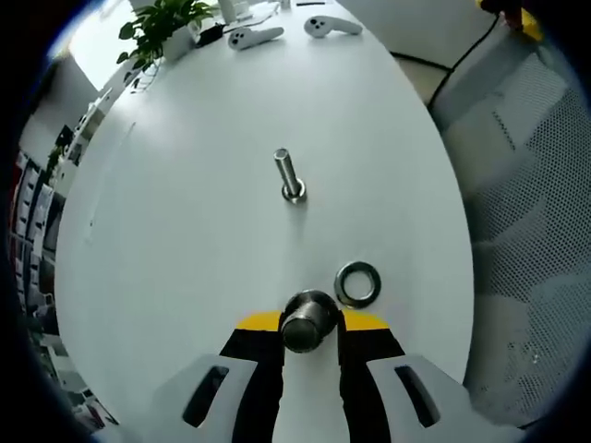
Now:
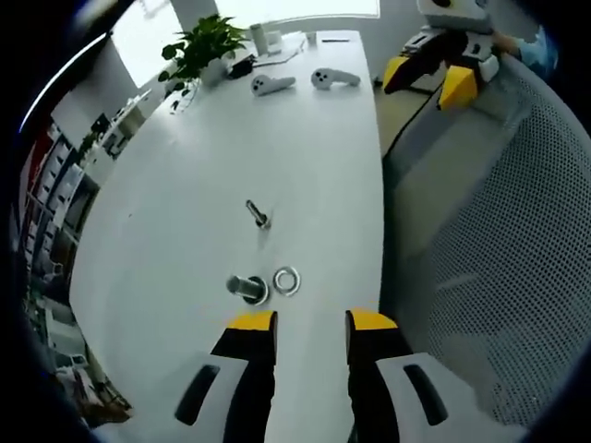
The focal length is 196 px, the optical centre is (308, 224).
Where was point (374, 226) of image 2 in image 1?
[445, 186]
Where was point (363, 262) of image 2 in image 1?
[446, 235]
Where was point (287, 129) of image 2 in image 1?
[290, 75]
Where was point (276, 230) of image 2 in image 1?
[316, 206]
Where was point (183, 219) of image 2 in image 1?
[157, 214]
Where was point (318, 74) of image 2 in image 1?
[313, 21]
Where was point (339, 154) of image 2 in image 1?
[371, 99]
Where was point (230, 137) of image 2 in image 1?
[210, 95]
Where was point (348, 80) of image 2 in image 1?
[348, 29]
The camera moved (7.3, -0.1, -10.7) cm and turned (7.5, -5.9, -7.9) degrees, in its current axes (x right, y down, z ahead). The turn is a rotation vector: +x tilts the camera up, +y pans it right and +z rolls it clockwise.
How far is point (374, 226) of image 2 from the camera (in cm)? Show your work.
Match in image 1: (445, 186)
Lens distortion: too large to triangulate
Depth ≈ 26.2 cm
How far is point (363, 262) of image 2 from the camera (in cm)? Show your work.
Match in image 1: (446, 235)
Lens distortion: too large to triangulate
Depth ≈ 24.4 cm
